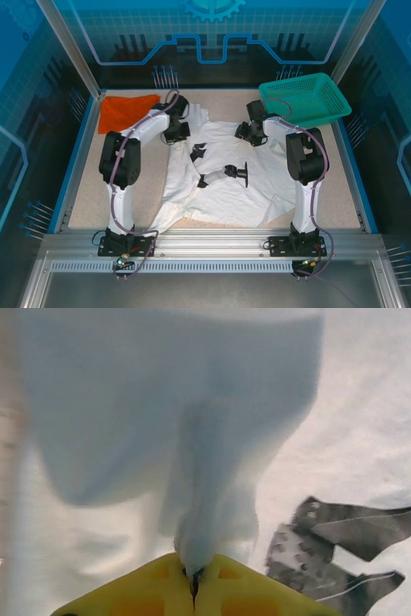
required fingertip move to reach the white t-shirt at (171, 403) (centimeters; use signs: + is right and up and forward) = (-0.9, 2.5, 5.5)
